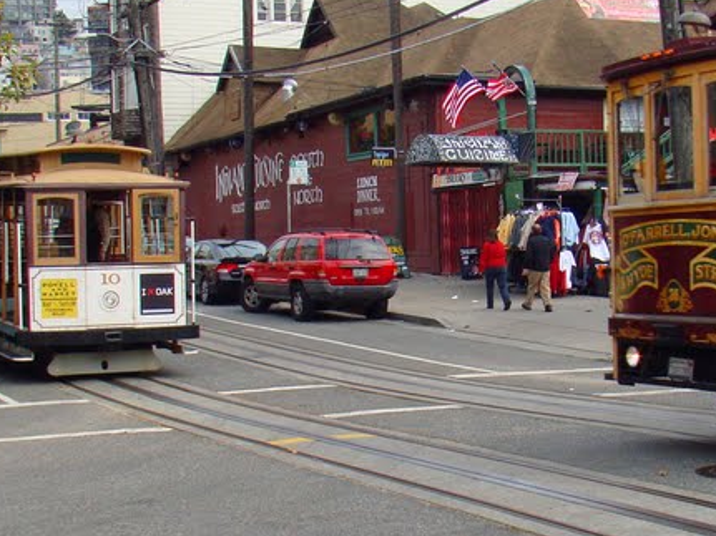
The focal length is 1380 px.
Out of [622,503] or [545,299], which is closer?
[622,503]

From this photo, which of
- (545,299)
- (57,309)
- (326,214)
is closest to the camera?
(57,309)

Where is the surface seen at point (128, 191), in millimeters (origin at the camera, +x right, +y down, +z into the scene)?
(-3005, -994, 18576)

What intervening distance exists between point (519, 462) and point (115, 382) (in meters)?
8.83

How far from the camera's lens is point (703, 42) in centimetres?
988

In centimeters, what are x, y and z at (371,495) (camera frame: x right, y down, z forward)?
(9, 157, 946)

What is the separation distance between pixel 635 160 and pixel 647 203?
39cm

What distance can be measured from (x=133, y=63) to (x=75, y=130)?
125 ft

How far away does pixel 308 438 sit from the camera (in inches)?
487

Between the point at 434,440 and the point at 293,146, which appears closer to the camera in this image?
the point at 434,440

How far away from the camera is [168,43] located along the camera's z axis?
6282cm

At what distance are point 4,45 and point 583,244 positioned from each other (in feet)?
43.5

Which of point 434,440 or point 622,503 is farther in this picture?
point 434,440

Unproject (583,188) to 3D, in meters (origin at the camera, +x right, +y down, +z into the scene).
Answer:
(5.05, -1.78, 30.80)

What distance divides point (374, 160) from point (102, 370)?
56.2 feet

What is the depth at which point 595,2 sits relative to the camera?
121 feet

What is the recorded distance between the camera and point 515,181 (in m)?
31.3

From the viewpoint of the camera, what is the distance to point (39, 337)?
1794 centimetres

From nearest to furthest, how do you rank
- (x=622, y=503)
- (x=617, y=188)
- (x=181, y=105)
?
(x=622, y=503), (x=617, y=188), (x=181, y=105)

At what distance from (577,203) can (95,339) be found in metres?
16.9

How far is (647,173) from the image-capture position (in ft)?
34.2

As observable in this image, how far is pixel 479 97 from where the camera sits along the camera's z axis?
3454 centimetres

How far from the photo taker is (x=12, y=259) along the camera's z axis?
1869 centimetres
